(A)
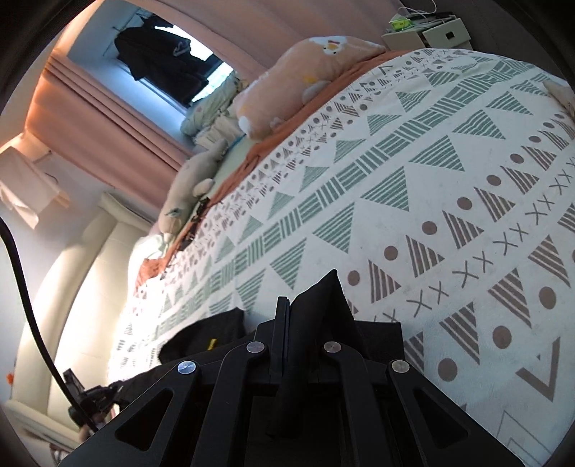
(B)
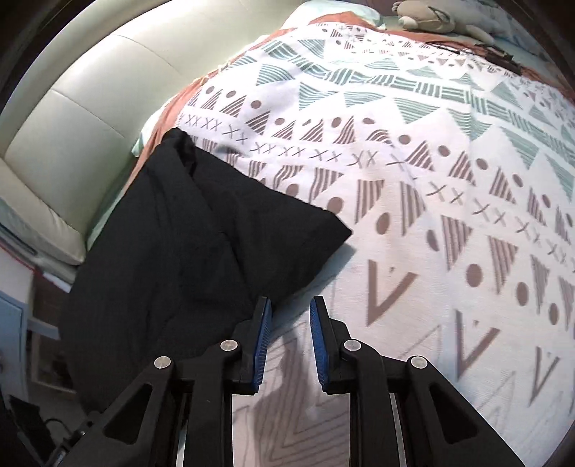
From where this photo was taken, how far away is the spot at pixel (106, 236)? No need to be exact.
About 8 inches.
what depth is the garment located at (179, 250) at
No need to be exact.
About 6 inches.
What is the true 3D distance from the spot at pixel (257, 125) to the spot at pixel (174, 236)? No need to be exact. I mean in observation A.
About 28 inches.
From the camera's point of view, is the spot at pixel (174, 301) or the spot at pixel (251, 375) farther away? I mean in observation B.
The spot at pixel (174, 301).
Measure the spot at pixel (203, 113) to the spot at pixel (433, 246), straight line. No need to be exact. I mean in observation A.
About 62 inches.
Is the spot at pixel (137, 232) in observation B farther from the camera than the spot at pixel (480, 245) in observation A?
Yes.
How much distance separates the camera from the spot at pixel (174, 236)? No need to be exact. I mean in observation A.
About 41 inches.
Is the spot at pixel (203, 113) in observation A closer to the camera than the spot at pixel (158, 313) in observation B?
No.
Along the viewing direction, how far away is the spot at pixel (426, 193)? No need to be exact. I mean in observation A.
About 8 inches.
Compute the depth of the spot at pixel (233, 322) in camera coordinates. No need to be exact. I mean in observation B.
About 5 inches.
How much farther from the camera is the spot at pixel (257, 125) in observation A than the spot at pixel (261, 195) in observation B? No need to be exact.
21 inches.
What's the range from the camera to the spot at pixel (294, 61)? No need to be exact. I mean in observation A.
About 24 inches.
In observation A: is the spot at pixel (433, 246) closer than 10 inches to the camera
Yes.
